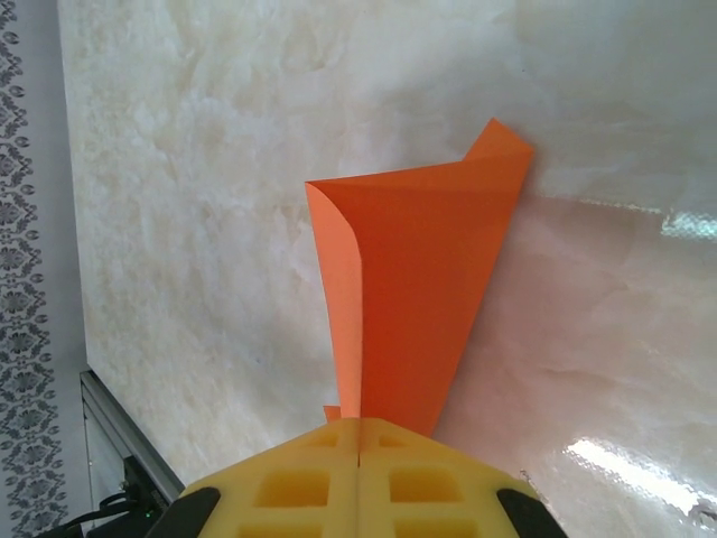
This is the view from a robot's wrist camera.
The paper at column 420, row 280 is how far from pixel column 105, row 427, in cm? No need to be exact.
60 centimeters
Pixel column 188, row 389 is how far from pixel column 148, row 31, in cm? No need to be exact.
29 centimeters
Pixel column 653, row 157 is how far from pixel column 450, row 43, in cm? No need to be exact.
8 centimeters
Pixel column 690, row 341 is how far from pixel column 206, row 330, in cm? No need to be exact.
29 centimeters
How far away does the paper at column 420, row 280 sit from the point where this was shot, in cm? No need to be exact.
12 centimeters
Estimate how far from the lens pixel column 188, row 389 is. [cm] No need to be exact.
37 centimeters
